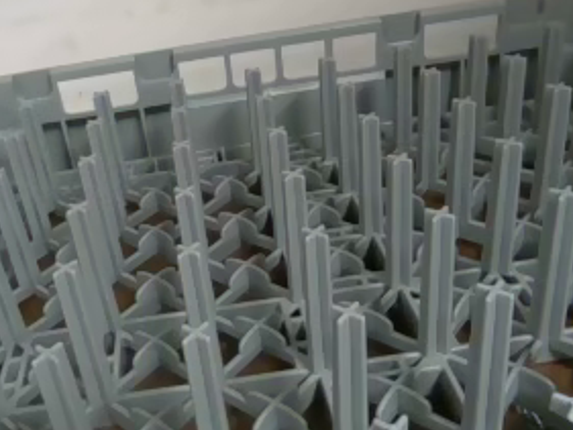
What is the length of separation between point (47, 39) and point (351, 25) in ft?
0.852

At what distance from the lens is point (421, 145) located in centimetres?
47.2

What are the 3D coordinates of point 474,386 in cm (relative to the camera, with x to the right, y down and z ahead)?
(7.4, 6.9, 28.1)

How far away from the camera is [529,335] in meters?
0.334

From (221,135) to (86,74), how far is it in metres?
0.114

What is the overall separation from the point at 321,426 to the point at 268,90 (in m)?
0.288

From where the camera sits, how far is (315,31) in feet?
1.616

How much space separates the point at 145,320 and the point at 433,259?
0.153m

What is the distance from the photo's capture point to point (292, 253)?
354 mm

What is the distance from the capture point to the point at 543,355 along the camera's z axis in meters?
0.330

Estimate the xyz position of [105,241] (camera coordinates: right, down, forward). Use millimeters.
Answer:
(-111, 16, 395)

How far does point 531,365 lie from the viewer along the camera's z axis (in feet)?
1.080

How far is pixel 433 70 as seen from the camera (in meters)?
0.470

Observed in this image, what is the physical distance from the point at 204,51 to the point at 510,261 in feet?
0.836

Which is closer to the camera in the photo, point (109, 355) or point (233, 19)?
point (109, 355)

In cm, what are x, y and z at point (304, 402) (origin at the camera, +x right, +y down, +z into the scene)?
(0.7, 8.5, 30.7)

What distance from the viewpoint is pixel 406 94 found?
0.494 metres

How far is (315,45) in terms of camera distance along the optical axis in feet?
1.792

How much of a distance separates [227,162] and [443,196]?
0.158m

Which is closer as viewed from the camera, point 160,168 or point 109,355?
point 109,355

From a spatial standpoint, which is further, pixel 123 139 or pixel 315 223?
pixel 123 139

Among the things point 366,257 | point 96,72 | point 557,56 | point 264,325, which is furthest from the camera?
point 557,56

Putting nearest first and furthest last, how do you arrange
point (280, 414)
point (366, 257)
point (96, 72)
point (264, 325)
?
point (280, 414)
point (264, 325)
point (366, 257)
point (96, 72)
